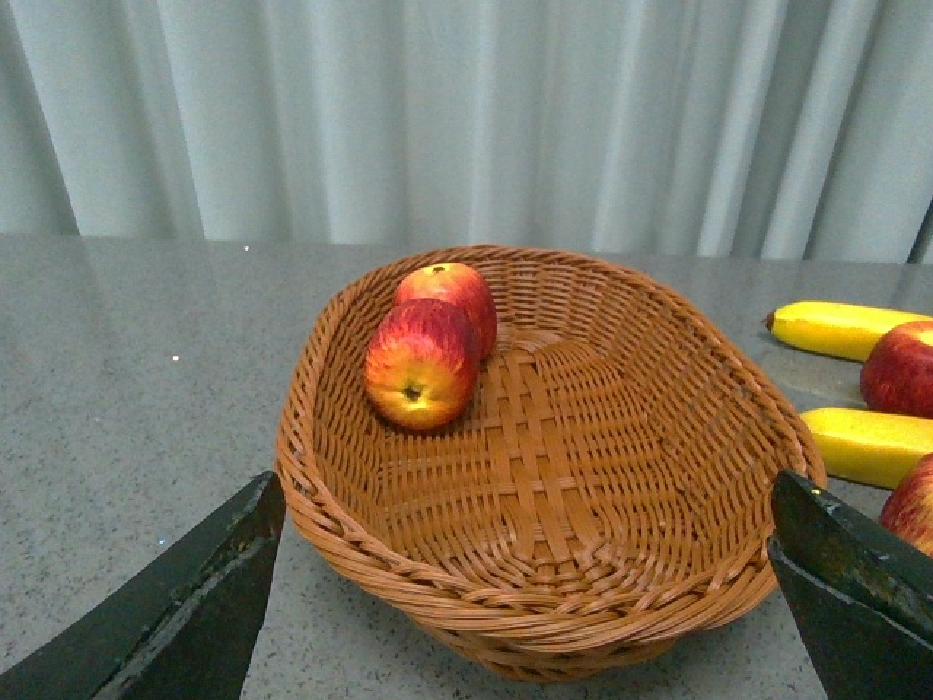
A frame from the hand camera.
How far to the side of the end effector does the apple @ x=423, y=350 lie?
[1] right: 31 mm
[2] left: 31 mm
2

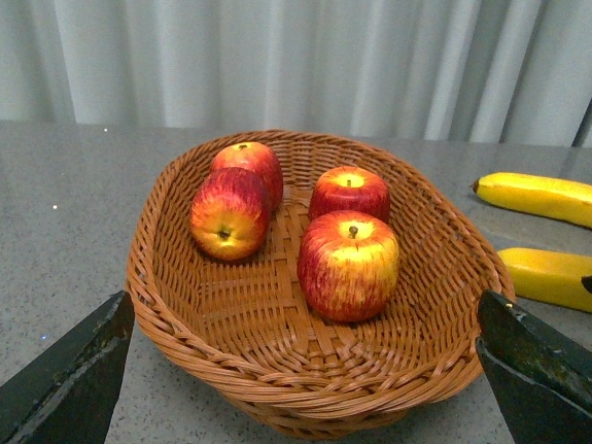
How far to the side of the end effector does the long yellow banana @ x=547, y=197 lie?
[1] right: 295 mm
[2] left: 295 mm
1

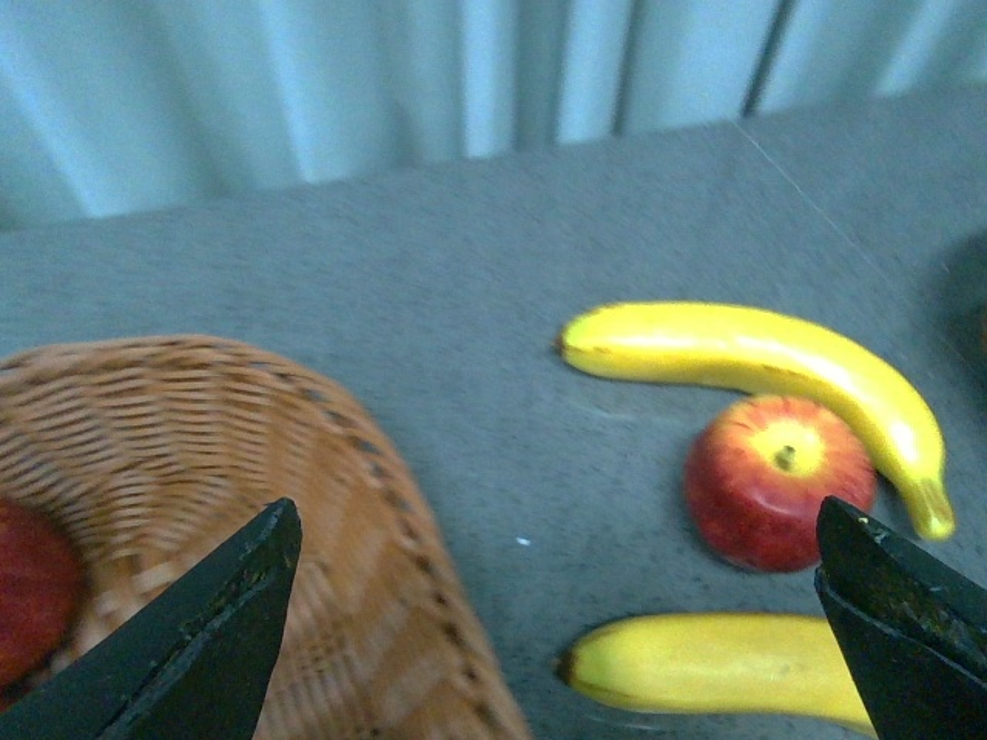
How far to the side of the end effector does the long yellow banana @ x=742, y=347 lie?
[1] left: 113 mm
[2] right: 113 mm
2

